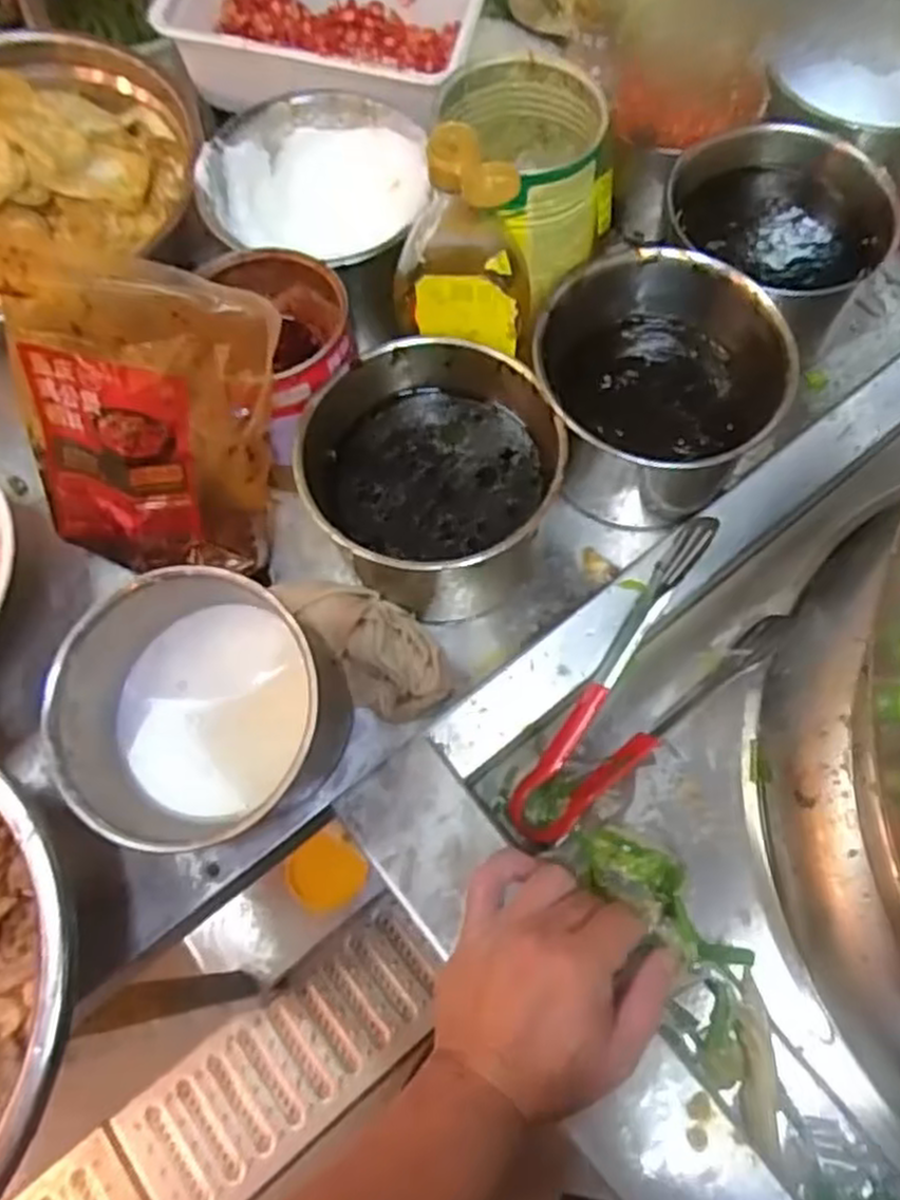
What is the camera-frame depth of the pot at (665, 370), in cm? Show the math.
Edge pixels: (665, 246), (665, 528)
Actual span across the line of sight ≈ 18.6 cm
Span in the image = 528 - 246 = 282 px
Focal length ≈ 820 px
Distance from the camera = focal length · actual span / span in the image = 820 · 18.6 / 282 = 54.1 cm
